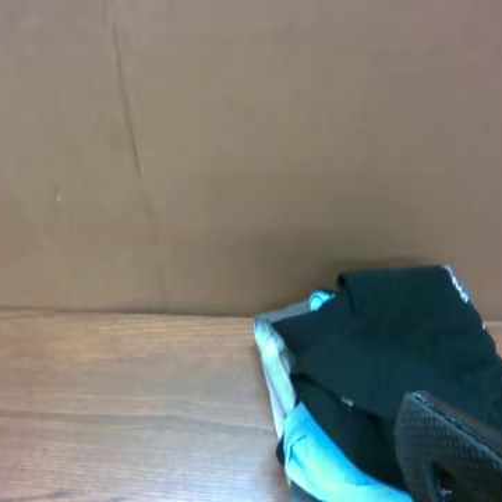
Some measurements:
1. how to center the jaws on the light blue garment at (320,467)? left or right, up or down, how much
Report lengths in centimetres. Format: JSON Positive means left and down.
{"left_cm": -12.4, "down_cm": 28.6}
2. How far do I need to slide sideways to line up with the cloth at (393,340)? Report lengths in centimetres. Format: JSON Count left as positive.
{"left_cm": -19.5}
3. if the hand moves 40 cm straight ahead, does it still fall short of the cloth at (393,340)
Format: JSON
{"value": false}
